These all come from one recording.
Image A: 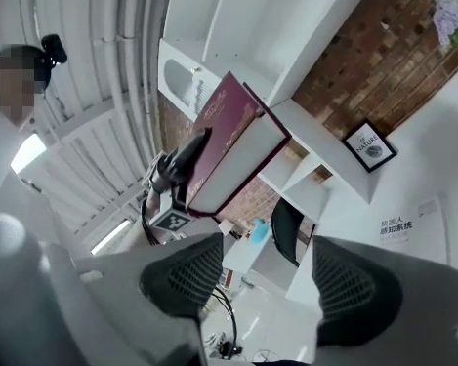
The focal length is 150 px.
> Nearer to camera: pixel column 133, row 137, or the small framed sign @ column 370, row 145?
That's the small framed sign @ column 370, row 145.
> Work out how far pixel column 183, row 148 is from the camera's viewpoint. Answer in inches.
It's about 9.2 in away.
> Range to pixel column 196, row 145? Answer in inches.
9.1 in from the camera.
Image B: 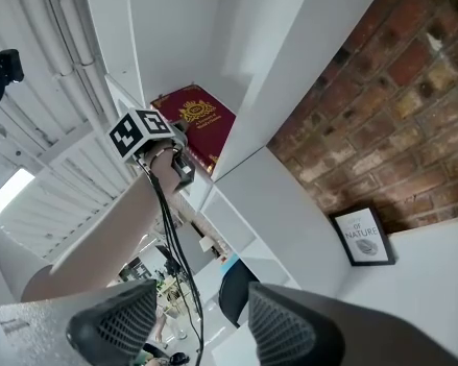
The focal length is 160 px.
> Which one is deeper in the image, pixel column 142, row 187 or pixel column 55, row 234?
That would be pixel column 55, row 234.
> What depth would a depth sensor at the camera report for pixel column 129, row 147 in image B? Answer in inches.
Pixel column 129, row 147 in image B sits about 8.2 in away.
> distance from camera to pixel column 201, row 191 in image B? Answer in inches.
It's 17.8 in away.
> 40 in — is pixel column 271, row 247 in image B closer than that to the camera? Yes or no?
Yes
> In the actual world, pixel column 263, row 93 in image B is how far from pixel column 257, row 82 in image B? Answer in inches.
That's roughly 0.8 in.
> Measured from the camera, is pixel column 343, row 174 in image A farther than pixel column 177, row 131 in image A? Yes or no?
No
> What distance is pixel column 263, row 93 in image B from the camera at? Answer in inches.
7.5 in from the camera.
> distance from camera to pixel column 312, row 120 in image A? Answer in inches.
It's 20.0 in away.
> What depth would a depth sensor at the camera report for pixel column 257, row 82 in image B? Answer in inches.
The camera is 6.7 in from pixel column 257, row 82 in image B.
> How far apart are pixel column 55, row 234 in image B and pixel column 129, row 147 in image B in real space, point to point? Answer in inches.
It comes to 139.9 in.
